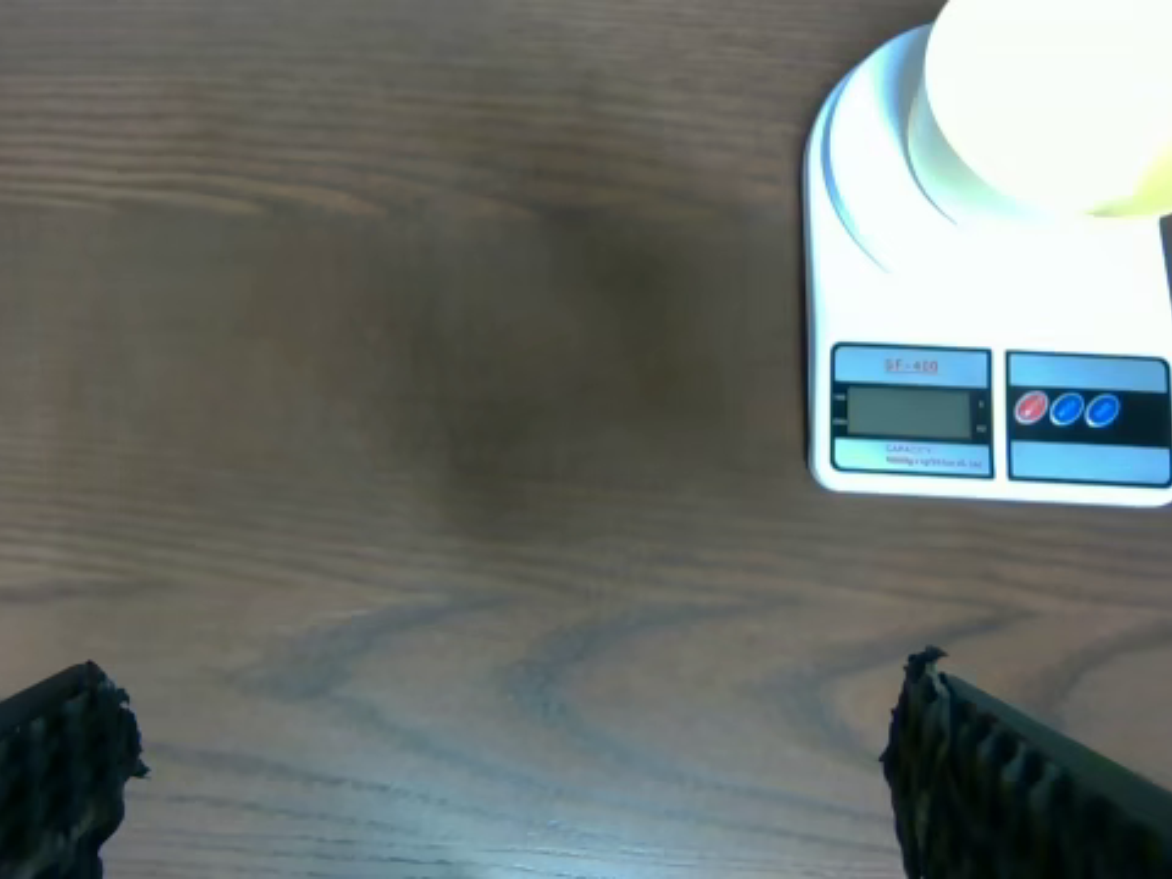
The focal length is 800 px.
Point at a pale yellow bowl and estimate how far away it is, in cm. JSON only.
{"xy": [1085, 101], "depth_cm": 33.0}
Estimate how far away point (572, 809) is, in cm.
31.4
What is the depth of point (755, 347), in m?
0.36
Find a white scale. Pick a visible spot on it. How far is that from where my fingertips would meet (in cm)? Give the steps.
Where the fingertips would meet: at (507, 721), depth ≈ 9.5 cm
White scale: at (992, 369), depth ≈ 33.3 cm
Forward = object depth − fingertip depth = 33.3 − 9.5 = 23.8 cm
Right of the fingertips ≈ 20.2 cm
Down from the fingertips ≈ -6.4 cm
Distance = √(forward² + right² + down²) = √(23.8² + 20.2² + (-6.4)²) = 31.9 cm
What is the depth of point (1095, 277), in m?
0.34
